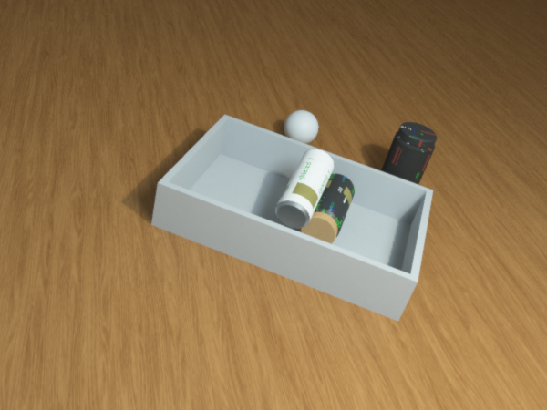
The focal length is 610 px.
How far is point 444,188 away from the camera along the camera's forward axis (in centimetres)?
119.9

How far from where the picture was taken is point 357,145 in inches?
49.67

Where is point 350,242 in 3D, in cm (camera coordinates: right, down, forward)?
(12.2, 6.0, 97.3)

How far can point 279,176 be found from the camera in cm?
108.6

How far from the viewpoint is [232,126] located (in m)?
1.066

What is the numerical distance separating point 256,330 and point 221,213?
172 millimetres

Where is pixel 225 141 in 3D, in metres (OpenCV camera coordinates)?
(-0.085, -0.112, 1.086)

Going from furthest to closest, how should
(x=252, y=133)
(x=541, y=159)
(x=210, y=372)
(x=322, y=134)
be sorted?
(x=541, y=159)
(x=322, y=134)
(x=252, y=133)
(x=210, y=372)

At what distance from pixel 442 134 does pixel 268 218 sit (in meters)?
0.613

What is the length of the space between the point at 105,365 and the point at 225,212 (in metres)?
0.265

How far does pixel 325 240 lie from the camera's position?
926mm

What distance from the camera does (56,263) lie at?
0.792 meters

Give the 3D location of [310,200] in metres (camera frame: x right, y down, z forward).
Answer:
(0.054, -0.006, 0.890)

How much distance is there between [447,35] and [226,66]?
0.983 m

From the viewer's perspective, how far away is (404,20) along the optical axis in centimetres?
211.0

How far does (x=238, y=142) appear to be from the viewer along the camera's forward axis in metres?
1.079

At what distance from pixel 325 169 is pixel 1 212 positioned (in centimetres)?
46.6

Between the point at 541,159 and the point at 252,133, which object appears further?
the point at 541,159

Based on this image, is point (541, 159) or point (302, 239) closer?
point (302, 239)

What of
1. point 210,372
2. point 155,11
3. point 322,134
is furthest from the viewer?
point 155,11

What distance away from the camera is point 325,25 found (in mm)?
1854

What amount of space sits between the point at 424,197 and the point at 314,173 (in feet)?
0.691
